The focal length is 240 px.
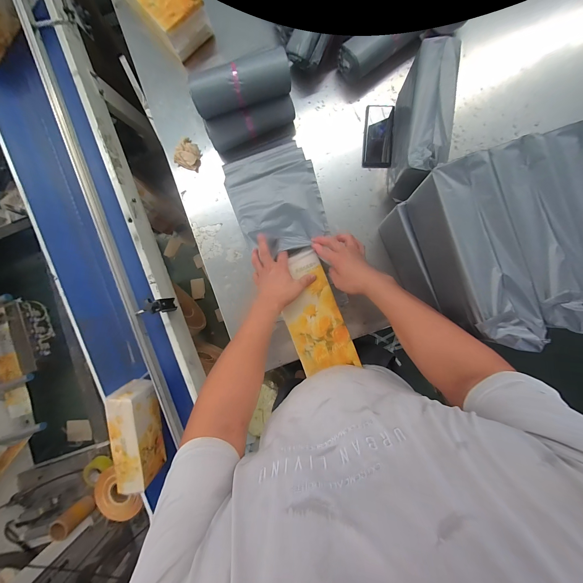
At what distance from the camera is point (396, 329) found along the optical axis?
0.470 metres

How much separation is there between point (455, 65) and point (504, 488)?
0.777 m

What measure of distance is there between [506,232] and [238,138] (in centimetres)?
65.0

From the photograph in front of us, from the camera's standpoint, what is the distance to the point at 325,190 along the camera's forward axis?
2.277 feet

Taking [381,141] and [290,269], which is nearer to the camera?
[290,269]

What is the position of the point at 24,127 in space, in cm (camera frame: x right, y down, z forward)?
(-96.6, -59.3, 88.6)

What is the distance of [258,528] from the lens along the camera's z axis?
202mm

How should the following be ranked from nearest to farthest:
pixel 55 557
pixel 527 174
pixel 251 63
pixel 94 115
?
pixel 527 174 → pixel 251 63 → pixel 94 115 → pixel 55 557

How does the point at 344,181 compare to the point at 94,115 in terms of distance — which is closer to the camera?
the point at 344,181

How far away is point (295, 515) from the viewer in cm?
20.1

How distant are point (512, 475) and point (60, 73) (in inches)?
54.03

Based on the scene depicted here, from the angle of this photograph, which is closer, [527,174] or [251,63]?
[527,174]

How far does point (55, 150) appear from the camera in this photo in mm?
849

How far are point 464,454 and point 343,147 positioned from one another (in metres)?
0.732

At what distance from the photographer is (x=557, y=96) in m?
0.658

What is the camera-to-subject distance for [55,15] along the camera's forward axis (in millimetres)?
842

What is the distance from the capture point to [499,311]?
0.384 meters

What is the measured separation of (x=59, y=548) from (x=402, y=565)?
6.402 feet

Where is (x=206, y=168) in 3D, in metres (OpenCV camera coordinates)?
(-0.250, -0.361, 0.716)

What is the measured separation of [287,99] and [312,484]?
80.0 centimetres

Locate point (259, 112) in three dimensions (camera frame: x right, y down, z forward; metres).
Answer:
(-0.083, -0.472, 0.643)

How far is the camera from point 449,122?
54.0 cm

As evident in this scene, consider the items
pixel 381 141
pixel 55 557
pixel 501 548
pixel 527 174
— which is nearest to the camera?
pixel 501 548
